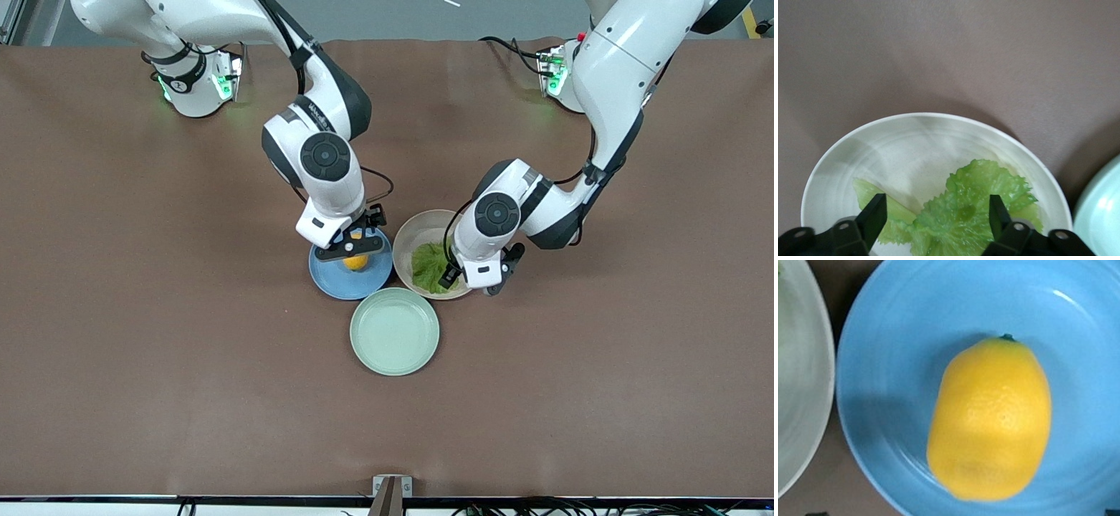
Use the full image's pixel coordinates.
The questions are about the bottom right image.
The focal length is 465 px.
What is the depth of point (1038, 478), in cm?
28.2
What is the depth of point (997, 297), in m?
0.260
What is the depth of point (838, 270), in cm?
26.7
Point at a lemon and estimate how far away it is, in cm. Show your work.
Location: (990, 419)
Edges: (974, 500), (1011, 340)
Span in pixels = √((1011 − 974)² + (500 − 340)²) = 164 px
Physical span ≈ 8.2 cm
Depth = focal length × physical span / span in pixels = 465 × 8.2 / 164 = 23.2 cm
